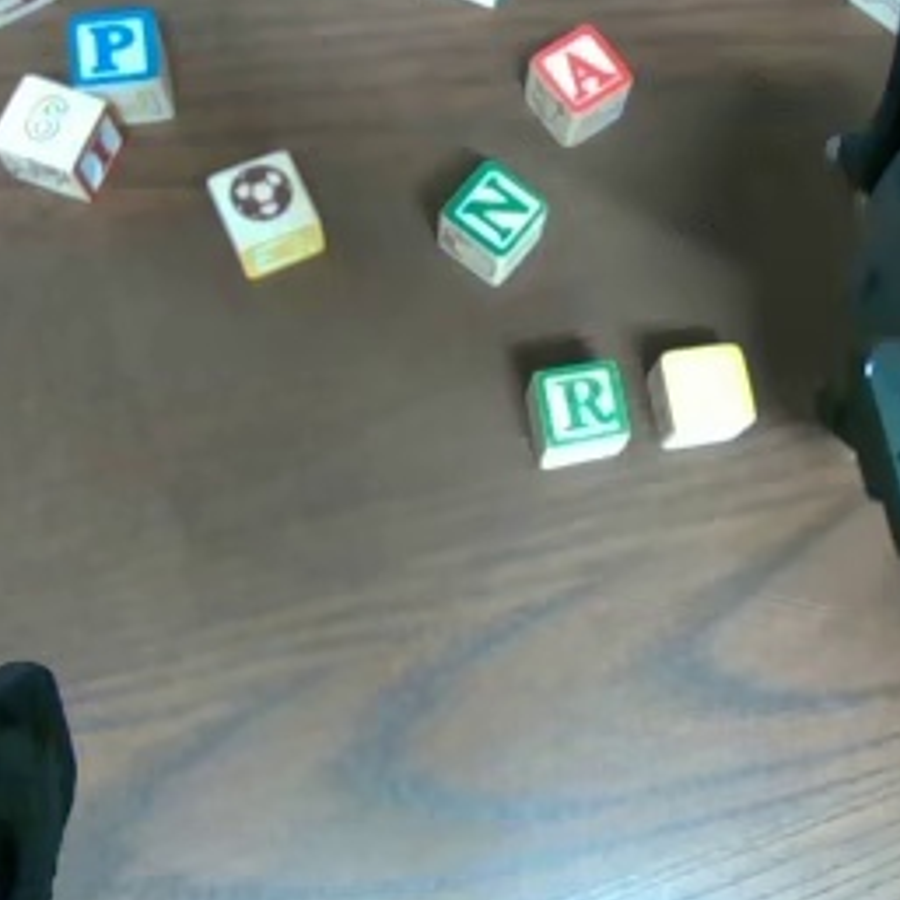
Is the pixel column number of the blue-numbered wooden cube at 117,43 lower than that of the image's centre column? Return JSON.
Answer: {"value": "yes"}
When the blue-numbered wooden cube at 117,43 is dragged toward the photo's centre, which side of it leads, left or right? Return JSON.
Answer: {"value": "right"}
